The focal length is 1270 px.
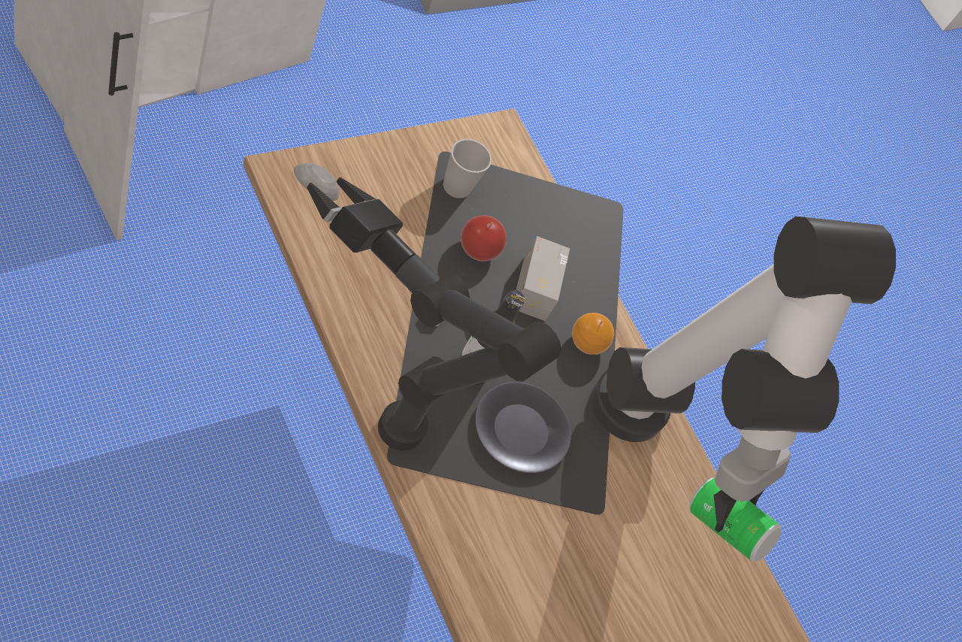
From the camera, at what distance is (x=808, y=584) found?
2893 millimetres

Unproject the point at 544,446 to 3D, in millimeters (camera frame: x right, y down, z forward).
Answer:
(105, 209, 2104)

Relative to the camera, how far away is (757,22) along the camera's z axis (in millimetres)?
3882

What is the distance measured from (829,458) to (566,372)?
3.830 feet

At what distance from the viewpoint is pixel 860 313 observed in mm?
3380

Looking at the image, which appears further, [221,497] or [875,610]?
[875,610]

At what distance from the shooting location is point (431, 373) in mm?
1856

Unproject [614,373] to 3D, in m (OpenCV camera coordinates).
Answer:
(0.224, 0.088, 2.125)

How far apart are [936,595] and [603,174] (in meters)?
1.331

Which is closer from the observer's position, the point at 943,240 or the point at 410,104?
the point at 410,104

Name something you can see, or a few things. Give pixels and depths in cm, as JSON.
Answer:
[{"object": "box", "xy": [542, 277], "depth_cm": 220.4}, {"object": "plate", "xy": [523, 427], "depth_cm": 211.1}]

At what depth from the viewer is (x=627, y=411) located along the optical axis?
214.2cm

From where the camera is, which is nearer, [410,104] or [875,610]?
[875,610]

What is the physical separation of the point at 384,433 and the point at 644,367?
0.433m

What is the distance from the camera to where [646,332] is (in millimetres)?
3129

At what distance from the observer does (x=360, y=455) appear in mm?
2719

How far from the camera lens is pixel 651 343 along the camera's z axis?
3.115 metres

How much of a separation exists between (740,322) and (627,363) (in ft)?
1.074
